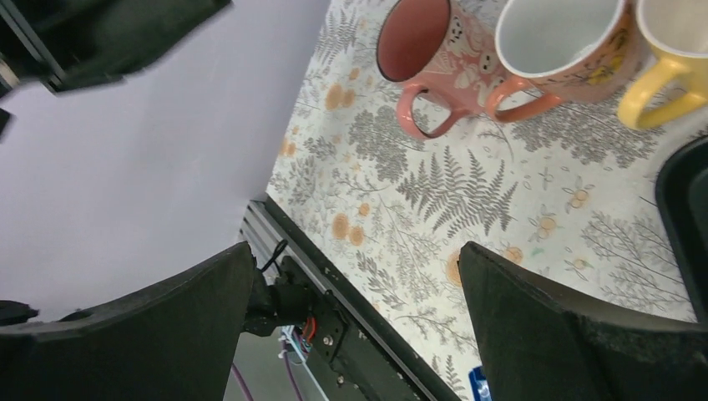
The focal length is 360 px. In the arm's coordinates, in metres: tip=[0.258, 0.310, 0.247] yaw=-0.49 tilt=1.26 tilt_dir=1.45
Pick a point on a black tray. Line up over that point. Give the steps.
Black tray: pixel (682, 180)
Spot straight below the gripper: (570, 266)
Error right in the picture ~ 0.082 m
Error up in the picture ~ 0.056 m
Picture right, in the arm's axes = (cos(yaw), sin(yaw)) = (cos(-0.49), sin(-0.49)) = (0.882, -0.471)
Picture up, in the arm's axes = (-sin(yaw), cos(yaw)) = (0.471, 0.882)
Move = error right * picture right + error up * picture up = 0.082 * (0.882, -0.471) + 0.056 * (0.471, 0.882) = (0.099, 0.011) m
Target = tip + move = (0.258, 0.310) + (0.099, 0.011) = (0.357, 0.321) m
Distance to move = sqrt(0.099**2 + 0.011**2) = 0.100 m
Lined up before moving (within 0.02 m)? 0.100 >= 0.02, so no
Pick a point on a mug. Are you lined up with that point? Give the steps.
Mug: pixel (568, 41)
Spot straight below the gripper: (570, 266)
Error right in the picture ~ 0.029 m
Error up in the picture ~ 0.190 m
Picture right, in the arm's axes = (cos(yaw), sin(yaw)) = (cos(-0.49), sin(-0.49)) = (0.882, -0.471)
Picture up, in the arm's axes = (-sin(yaw), cos(yaw)) = (0.471, 0.882)
Move = error right * picture right + error up * picture up = 0.029 * (0.882, -0.471) + 0.190 * (0.471, 0.882) = (0.115, 0.154) m
Target = tip + move = (0.258, 0.310) + (0.115, 0.154) = (0.373, 0.464) m
Distance to move = sqrt(0.115**2 + 0.154**2) = 0.192 m
Lined up (within 0.02 m)? 0.192 >= 0.02, so no
